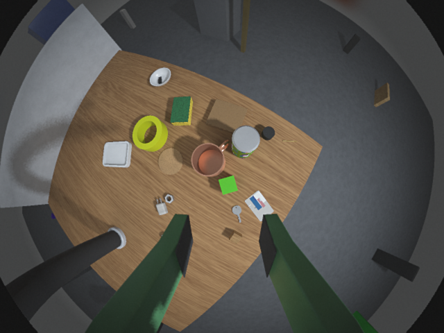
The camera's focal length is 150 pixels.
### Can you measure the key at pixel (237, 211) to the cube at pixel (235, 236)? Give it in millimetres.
79

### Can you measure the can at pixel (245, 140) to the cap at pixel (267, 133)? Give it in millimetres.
132

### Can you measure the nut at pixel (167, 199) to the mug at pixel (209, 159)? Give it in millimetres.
188

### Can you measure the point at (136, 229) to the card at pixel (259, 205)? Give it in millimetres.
441

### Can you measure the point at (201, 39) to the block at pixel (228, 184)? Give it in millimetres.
1971

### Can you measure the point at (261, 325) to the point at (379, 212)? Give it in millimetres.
2116

